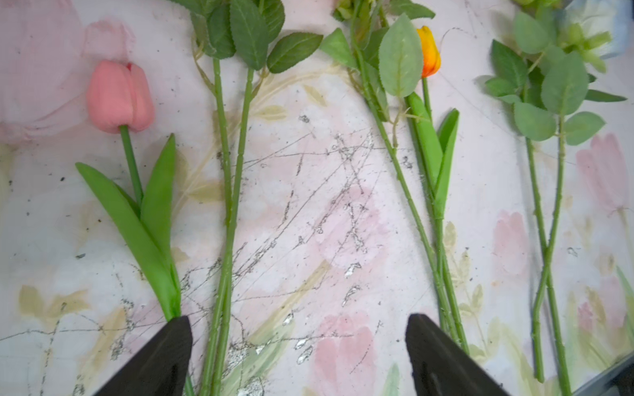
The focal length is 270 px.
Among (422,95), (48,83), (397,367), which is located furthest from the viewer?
(422,95)

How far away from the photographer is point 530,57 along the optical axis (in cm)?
33.0

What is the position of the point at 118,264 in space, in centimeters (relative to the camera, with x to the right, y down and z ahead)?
(-13.5, 4.2, 17.7)

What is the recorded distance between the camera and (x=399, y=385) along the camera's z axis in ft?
0.83

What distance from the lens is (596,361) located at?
356 millimetres

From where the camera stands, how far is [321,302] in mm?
230

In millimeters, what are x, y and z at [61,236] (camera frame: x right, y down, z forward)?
(-165, 23, 165)

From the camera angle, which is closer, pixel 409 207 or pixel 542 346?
pixel 409 207

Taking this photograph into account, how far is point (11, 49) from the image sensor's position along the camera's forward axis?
0.513 ft

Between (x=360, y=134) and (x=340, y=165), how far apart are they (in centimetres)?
3.6

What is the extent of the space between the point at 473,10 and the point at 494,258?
268 millimetres

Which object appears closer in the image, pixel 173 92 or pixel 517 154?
pixel 173 92

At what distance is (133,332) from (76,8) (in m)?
0.21

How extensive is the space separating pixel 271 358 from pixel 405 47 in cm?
25.9

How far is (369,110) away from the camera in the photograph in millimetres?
257

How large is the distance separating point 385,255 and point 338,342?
0.262 ft

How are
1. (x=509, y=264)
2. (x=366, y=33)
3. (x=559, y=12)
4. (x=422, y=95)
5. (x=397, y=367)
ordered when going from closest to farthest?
(x=366, y=33) → (x=397, y=367) → (x=422, y=95) → (x=509, y=264) → (x=559, y=12)

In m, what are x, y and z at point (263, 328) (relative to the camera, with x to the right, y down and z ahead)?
(-0.042, 0.092, 0.211)

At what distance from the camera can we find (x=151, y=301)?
0.18 m

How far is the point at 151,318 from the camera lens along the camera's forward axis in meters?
0.18

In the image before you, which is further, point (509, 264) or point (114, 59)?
point (509, 264)

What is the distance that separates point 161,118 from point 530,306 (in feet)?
1.33

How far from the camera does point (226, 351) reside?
0.20m
